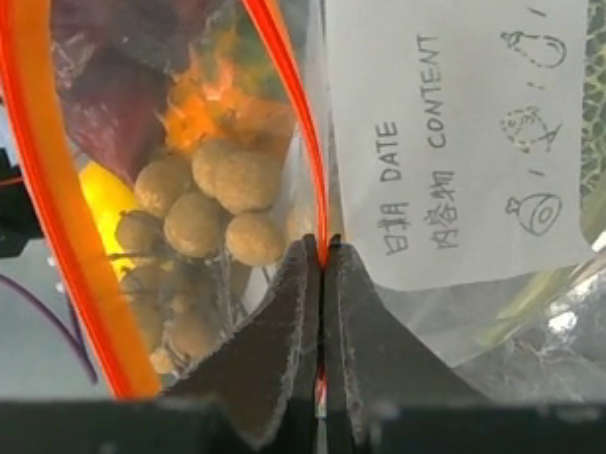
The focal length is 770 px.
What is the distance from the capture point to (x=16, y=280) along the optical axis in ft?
2.58

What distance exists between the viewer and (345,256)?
0.13 metres

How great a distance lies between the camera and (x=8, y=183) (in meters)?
0.58

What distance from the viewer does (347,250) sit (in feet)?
0.45

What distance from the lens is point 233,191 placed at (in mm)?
301

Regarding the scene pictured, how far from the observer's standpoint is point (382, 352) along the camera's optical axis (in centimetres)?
9.3

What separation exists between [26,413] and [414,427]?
0.02 m

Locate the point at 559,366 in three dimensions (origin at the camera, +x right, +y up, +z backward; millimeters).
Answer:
(117, -63, -353)

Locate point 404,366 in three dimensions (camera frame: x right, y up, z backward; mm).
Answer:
(12, -16, -89)

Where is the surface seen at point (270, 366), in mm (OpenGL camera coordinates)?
(-4, -16, -89)

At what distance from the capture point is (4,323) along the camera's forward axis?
0.85 metres

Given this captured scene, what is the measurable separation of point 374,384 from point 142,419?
0.168 feet

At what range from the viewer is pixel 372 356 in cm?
9.2

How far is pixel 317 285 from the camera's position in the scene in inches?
4.82
